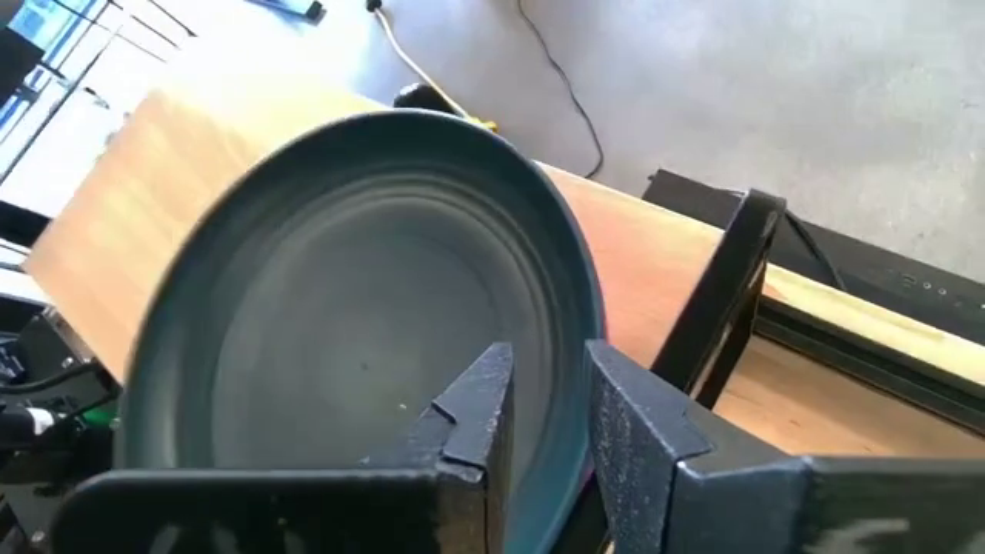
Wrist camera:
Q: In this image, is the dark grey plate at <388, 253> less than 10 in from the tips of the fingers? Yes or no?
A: Yes.
